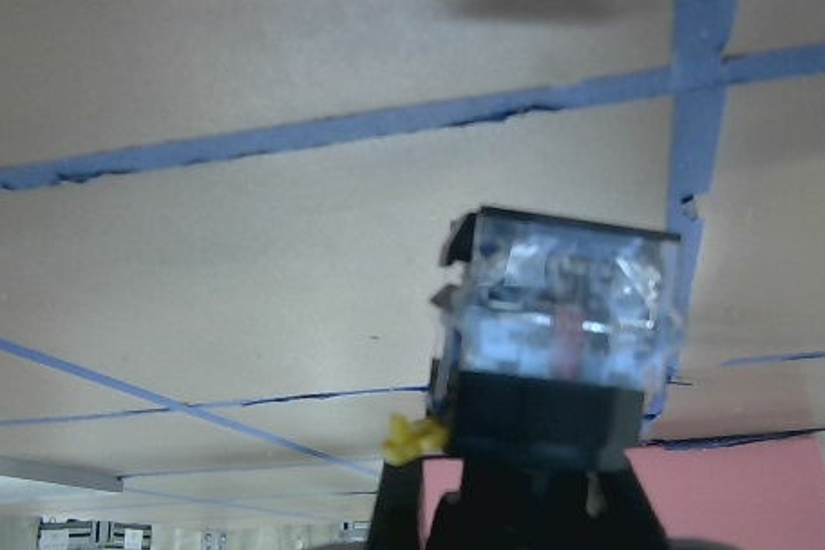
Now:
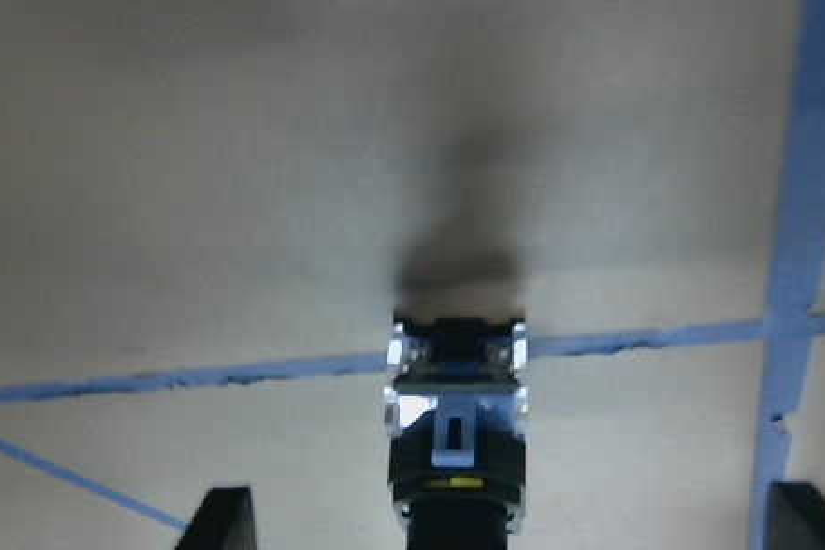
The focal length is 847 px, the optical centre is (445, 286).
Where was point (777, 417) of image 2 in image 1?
[687, 197]
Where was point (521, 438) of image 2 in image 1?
moved
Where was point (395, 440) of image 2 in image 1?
moved
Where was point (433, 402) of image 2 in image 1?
moved
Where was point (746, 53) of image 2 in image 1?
out of view
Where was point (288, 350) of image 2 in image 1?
[123, 133]
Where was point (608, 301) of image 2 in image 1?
[492, 47]
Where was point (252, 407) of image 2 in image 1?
[102, 215]
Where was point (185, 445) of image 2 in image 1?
[39, 269]
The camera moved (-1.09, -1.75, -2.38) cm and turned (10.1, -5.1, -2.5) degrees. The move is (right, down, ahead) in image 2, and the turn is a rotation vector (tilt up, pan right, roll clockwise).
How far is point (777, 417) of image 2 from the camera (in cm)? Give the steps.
Same point in image 1: (687, 197)
Lens distortion: small
Corrected for the turn = (687, 197) rotated by (-10.1, 5.1, 2.5) degrees = (771, 359)
Parallax in y = 359 − 417 = -58 px
Pixels from centre = 359 − 286 = 73 px
Depth = (focal length × move down − pixels from centre × move ahead) ÷ parallax = (847 × (-1.75) − 73 × (-2.38)) ÷ (-58) = (-1482.25 − (-173.74)) ÷ (-58) = -1308.51 ÷ (-58) = 22.6 cm
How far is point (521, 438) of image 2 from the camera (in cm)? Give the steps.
Same point in image 1: it moved, so can't triangulate
Depth ≈ 18.1 cm
